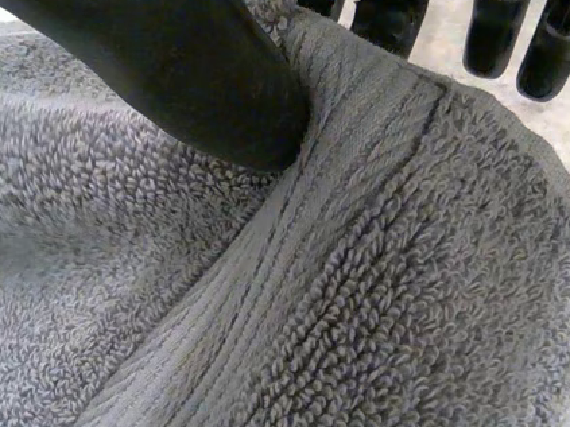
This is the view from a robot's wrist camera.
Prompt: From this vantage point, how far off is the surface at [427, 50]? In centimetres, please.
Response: 68.9 centimetres.

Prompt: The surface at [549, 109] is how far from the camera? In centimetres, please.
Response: 61.8 centimetres.

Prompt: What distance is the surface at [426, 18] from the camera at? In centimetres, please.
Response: 67.6 centimetres.

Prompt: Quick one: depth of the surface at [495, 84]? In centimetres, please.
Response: 64.9 centimetres.

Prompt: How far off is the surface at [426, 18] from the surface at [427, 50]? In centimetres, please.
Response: 4.1 centimetres.

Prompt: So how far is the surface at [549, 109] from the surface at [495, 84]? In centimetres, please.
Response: 7.4 centimetres.

